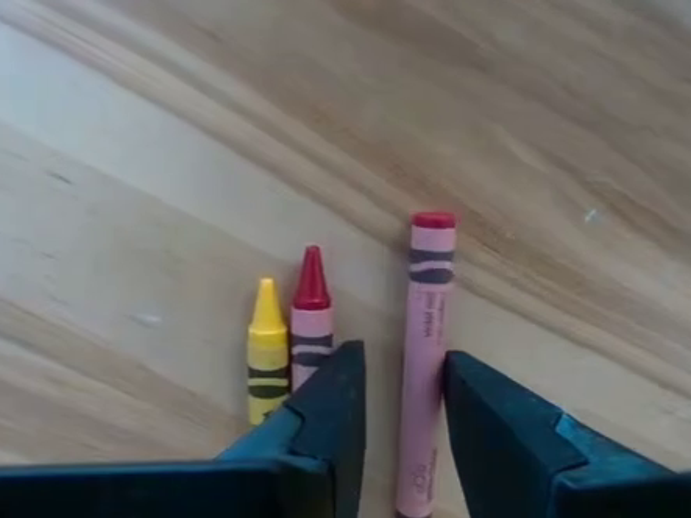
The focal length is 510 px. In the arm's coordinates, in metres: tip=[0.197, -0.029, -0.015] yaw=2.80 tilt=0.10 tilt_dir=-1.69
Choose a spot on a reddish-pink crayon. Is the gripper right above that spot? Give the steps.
Reddish-pink crayon: at (432, 297)
Spot straight below the gripper: (415, 368)
Offset right in the image ≈ 0.003 m
Offset up in the image ≈ 0.017 m
Image right, in the arm's axes = (cos(yaw), sin(yaw)) = (cos(2.80), sin(2.80)) = (-0.942, 0.335)
Image up, in the arm's axes = (-sin(yaw), cos(yaw)) = (-0.335, -0.942)
Move = offset right * image right + offset up * image up = 0.003 * (-0.942, 0.335) + 0.017 * (-0.335, -0.942) = (-0.009, -0.015) m
Target = tip + move = (0.197, -0.029) + (-0.009, -0.015) = (0.188, -0.044) m
Distance to move = sqrt((-0.009)^2 + (-0.015)^2) = 0.017 m
Lined up (within 0.02 m)? 0.017 < 0.02, so yes
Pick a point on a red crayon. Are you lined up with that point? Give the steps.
Red crayon: at (309, 314)
Spot straight below the gripper: (415, 368)
Offset right in the image ≈ -0.021 m
Offset up in the image ≈ 0.014 m
Image right, in the arm's axes = (cos(yaw), sin(yaw)) = (cos(2.80), sin(2.80)) = (-0.942, 0.335)
Image up, in the arm's axes = (-sin(yaw), cos(yaw)) = (-0.335, -0.942)
Move = offset right * image right + offset up * image up = -0.021 * (-0.942, 0.335) + 0.014 * (-0.335, -0.942) = (0.015, -0.020) m
Target = tip + move = (0.197, -0.029) + (0.015, -0.020) = (0.212, -0.049) m
Distance to move = sqrt(0.015^2 + (-0.020)^2) = 0.025 m
Lined up (within 0.02 m)? 0.025 >= 0.02, so no
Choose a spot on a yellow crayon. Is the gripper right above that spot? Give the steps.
Yellow crayon: at (267, 351)
Spot straight below the gripper: (415, 368)
Offset right in the image ≈ -0.030 m
Offset up in the image ≈ 0.006 m
Image right, in the arm's axes = (cos(yaw), sin(yaw)) = (cos(2.80), sin(2.80)) = (-0.942, 0.335)
Image up, in the arm's axes = (-sin(yaw), cos(yaw)) = (-0.335, -0.942)
Move = offset right * image right + offset up * image up = -0.030 * (-0.942, 0.335) + 0.006 * (-0.335, -0.942) = (0.026, -0.016) m
Target = tip + move = (0.197, -0.029) + (0.026, -0.016) = (0.223, -0.045) m
Distance to move = sqrt(0.026^2 + (-0.016)^2) = 0.031 m
Lined up (within 0.02 m)? 0.031 >= 0.02, so no
